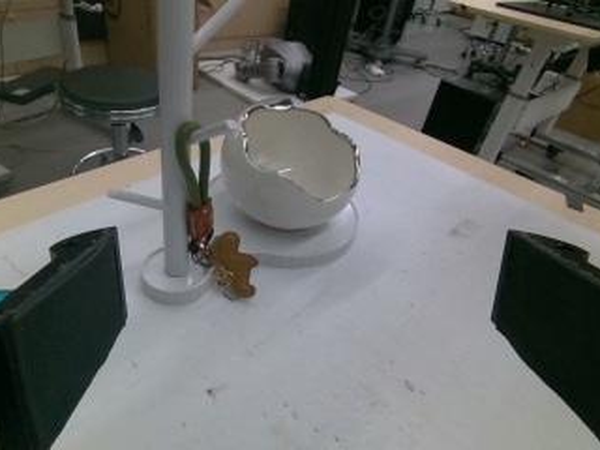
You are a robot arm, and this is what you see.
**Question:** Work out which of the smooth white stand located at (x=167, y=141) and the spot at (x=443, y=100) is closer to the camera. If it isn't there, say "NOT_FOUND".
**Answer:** Looks like the smooth white stand located at (x=167, y=141).

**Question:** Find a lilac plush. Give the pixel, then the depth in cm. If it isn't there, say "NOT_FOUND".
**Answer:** NOT_FOUND

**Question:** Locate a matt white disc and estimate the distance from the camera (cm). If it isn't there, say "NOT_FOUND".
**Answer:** (x=321, y=246), 40 cm

